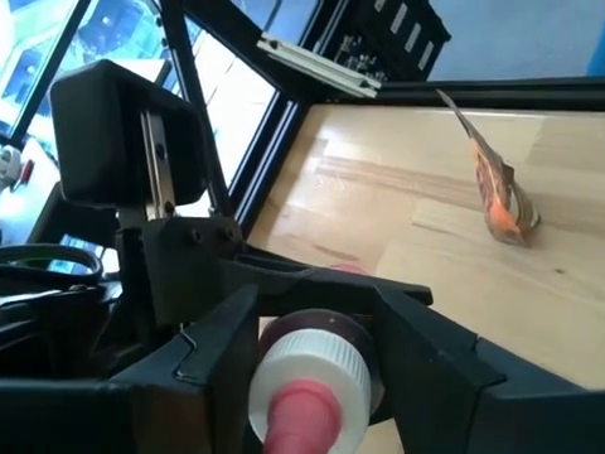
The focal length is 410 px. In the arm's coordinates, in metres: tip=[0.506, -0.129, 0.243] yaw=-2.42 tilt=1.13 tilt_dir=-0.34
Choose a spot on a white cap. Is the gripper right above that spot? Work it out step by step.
White cap: pixel (275, 366)
Going straight down, the gripper lands at: (324, 306)
Offset right in the image: about 0.004 m
Offset up in the image: about -0.021 m
Image right, in the arm's axes = (cos(yaw), sin(yaw)) = (cos(-2.42), sin(-2.42)) = (-0.751, -0.661)
Image up, in the arm's axes = (-sin(yaw), cos(yaw)) = (0.661, -0.751)
Move = offset right * image right + offset up * image up = 0.004 * (-0.751, -0.661) + (-0.021) * (0.661, -0.751) = (-0.017, 0.013) m
New position = tip + move = (0.506, -0.129) + (-0.017, 0.013) = (0.489, -0.116) m
Length of the move = sqrt((-0.017)^2 + 0.013^2) = 0.021 m
Lined up (within 0.02 m)? 0.021 >= 0.02, so no
